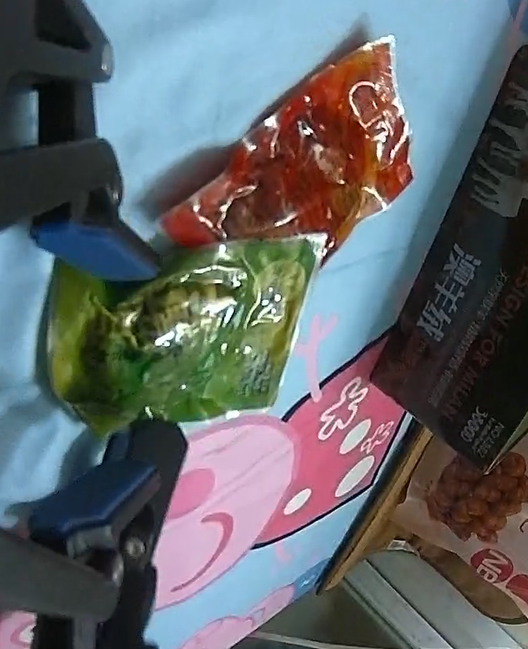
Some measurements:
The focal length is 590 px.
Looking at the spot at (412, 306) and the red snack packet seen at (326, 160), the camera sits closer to the red snack packet seen at (326, 160).
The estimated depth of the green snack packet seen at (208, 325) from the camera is 165 millimetres.
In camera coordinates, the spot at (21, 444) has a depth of 178 millimetres.
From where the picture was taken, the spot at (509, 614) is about 621 millimetres away.
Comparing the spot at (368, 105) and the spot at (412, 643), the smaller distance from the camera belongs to the spot at (368, 105).
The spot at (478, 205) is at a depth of 256 millimetres.
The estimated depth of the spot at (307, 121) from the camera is 168 millimetres.
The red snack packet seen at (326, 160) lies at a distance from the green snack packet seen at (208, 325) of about 64 millimetres.
